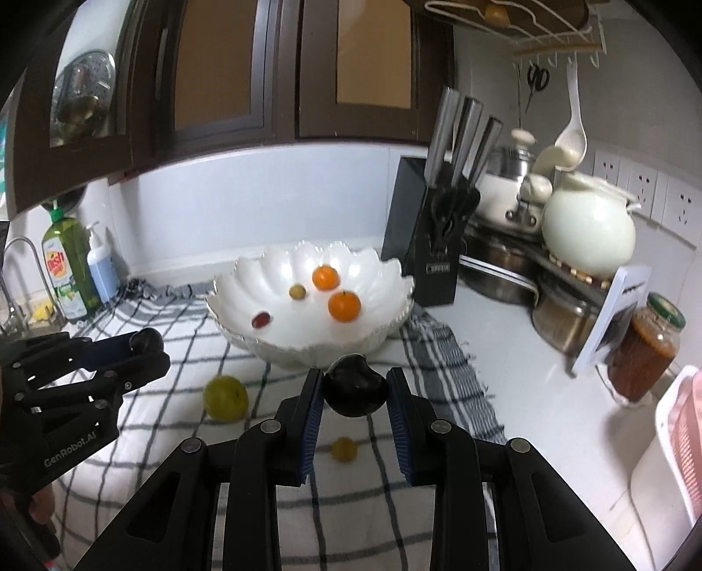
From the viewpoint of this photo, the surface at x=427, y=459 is 7 cm away.
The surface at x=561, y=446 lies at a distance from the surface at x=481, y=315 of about 26 cm.
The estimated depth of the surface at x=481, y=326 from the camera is 39 cm.
